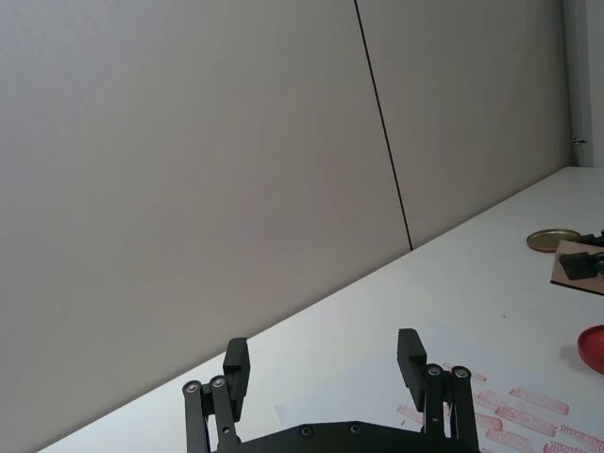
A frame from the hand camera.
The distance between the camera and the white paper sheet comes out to 294mm.
